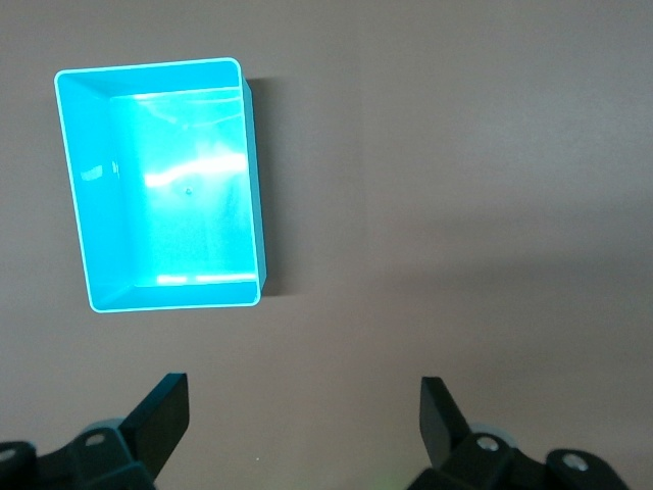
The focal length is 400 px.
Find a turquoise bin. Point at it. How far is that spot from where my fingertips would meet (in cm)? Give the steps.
Where the fingertips would meet: pixel (304, 398), depth ≈ 16.4 cm
Turquoise bin: pixel (159, 143), depth ≈ 60.5 cm
Forward = object depth − fingertip depth = 60.5 − 16.4 = 44.1 cm
Right of the fingertips ≈ -25.1 cm
Down from the fingertips ≈ -22.5 cm
Straight-line distance = √(forward² + right² + down²) = √(44.1² + (-25.1)² + (-22.5)²) = 55.5 cm
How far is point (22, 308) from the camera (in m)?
0.65
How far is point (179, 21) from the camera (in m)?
0.58
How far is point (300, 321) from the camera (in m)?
0.65
